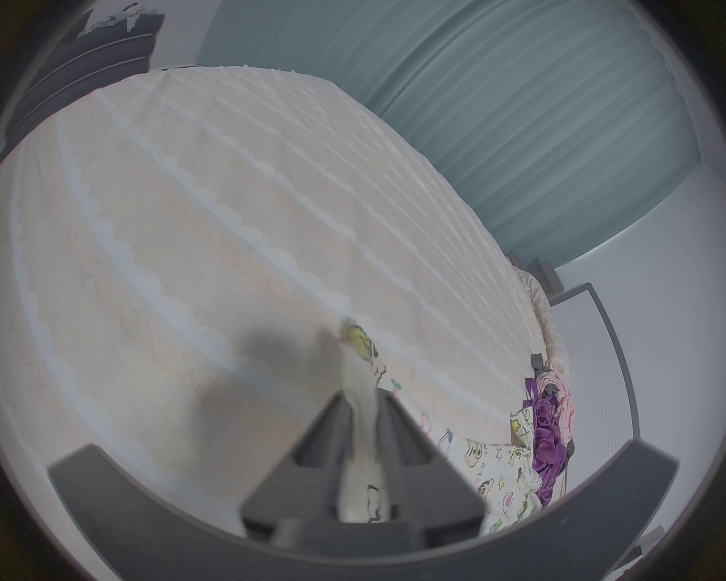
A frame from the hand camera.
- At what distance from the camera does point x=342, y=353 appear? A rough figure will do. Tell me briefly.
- Close to 137 millimetres.
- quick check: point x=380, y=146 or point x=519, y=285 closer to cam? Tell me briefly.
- Point x=380, y=146, by the look of it.
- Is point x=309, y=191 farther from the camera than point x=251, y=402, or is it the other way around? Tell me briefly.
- point x=309, y=191
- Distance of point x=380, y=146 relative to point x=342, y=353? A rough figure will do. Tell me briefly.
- Just about 513 millimetres.
